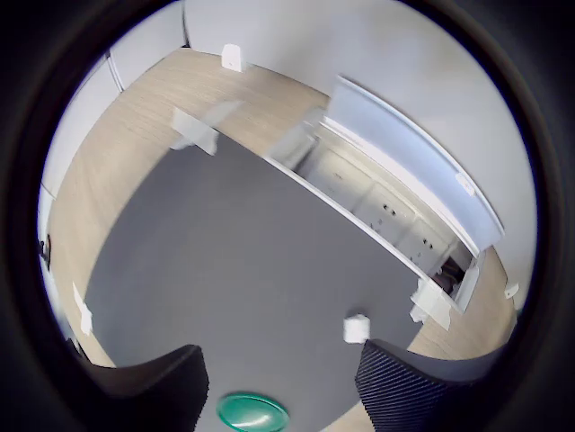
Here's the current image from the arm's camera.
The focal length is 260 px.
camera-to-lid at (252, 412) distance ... 19.7 cm
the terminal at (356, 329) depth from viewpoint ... 22.3 cm
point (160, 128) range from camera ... 29.7 cm
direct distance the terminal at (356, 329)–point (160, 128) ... 36.3 cm
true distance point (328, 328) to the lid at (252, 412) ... 14.7 cm
